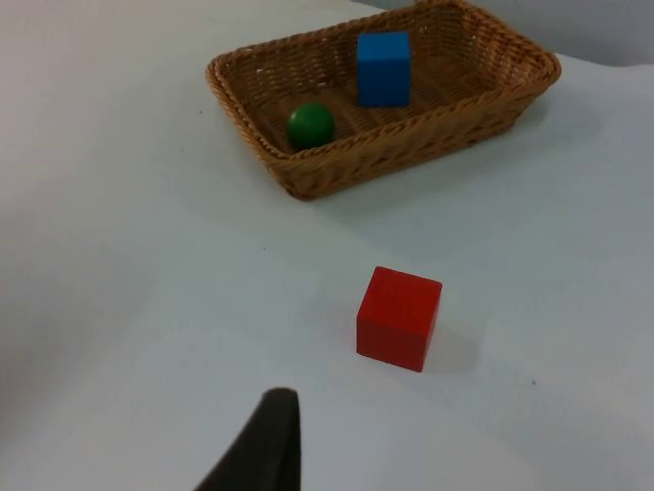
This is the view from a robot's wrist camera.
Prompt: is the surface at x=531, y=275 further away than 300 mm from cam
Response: Yep

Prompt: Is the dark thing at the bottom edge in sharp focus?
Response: No, it looks dark and blurry.

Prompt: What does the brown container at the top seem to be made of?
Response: It seems to be made of woven wicker.

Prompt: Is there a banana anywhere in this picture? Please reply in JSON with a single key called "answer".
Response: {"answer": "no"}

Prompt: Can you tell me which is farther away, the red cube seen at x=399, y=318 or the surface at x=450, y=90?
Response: The surface at x=450, y=90

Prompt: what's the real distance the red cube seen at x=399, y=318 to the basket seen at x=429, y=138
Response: Approx. 211 mm

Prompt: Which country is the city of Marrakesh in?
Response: Morocco

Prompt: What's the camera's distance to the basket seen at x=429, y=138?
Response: Approx. 556 mm

